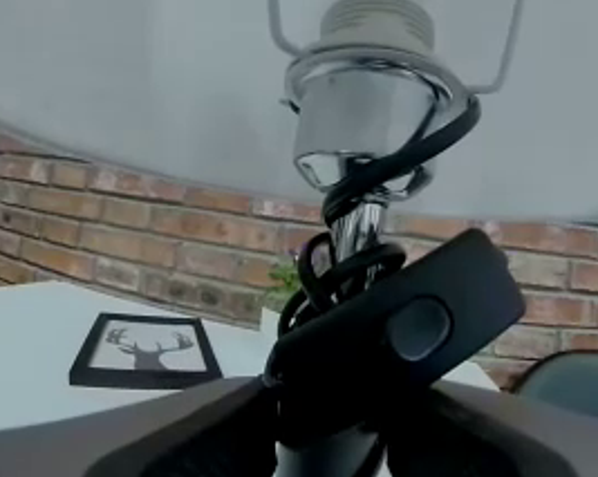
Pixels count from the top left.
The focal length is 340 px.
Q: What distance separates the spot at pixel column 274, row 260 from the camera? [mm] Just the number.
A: 552
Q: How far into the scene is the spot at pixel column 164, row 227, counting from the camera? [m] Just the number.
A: 0.593
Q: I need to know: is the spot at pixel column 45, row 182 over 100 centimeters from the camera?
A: No
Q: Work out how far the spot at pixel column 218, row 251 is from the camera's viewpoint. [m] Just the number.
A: 0.572
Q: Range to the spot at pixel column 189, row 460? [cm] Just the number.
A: 7.2
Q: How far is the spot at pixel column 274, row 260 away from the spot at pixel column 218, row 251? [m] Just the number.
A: 0.099
